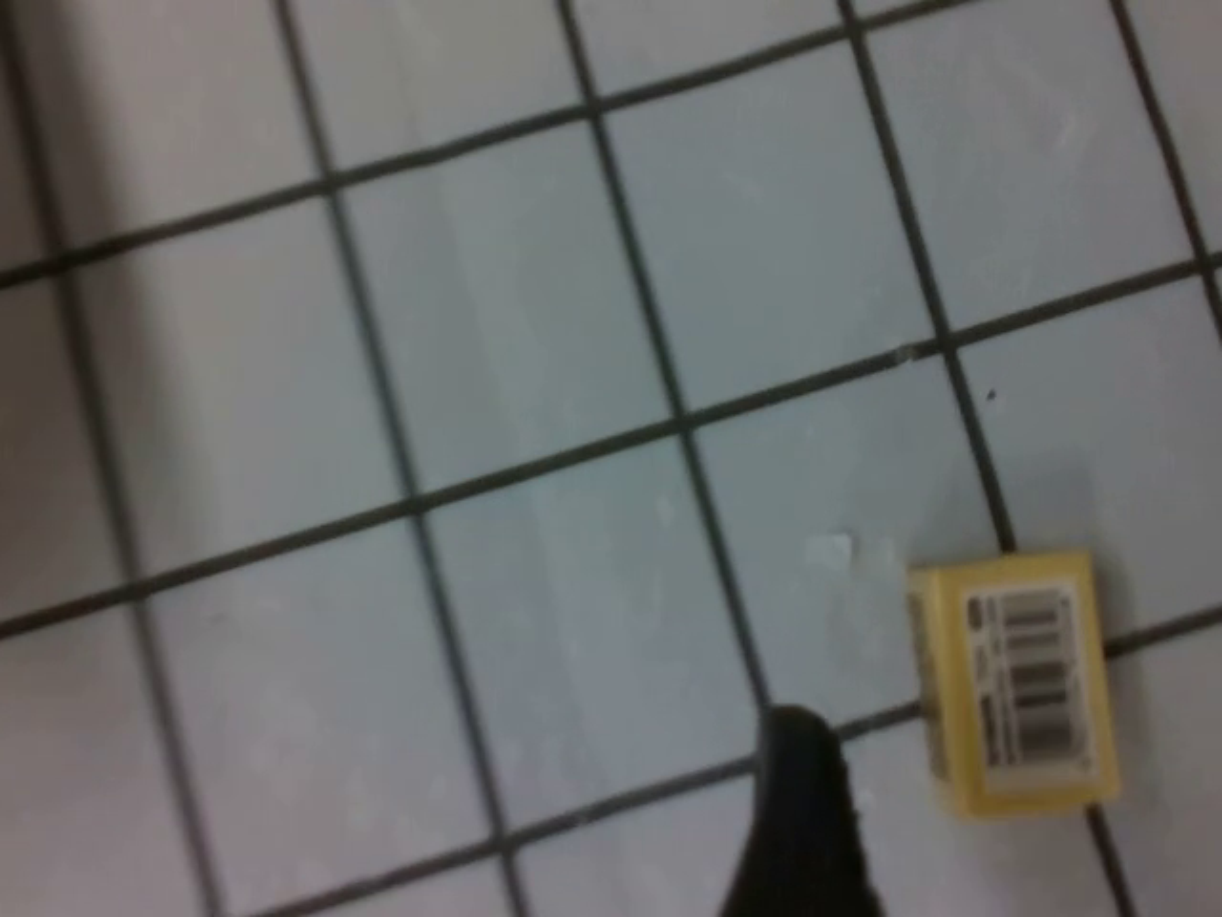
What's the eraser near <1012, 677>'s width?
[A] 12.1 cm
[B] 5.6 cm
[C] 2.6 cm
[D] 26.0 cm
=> [C] 2.6 cm
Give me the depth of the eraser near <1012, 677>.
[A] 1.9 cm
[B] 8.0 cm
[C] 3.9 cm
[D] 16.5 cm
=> [D] 16.5 cm
